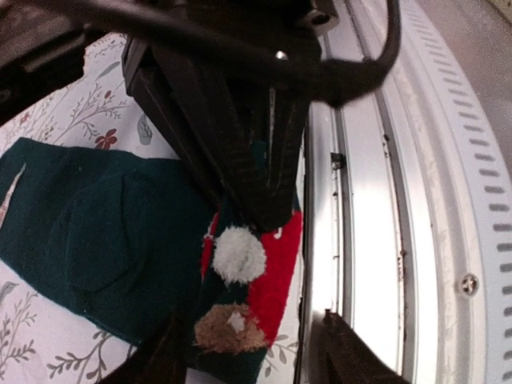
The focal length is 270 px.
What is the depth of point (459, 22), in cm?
19.4
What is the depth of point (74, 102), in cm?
17.8
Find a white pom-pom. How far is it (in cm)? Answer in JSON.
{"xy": [238, 258], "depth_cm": 8.4}
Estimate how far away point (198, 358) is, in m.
0.076
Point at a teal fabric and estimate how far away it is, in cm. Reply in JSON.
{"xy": [104, 230], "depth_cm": 10.9}
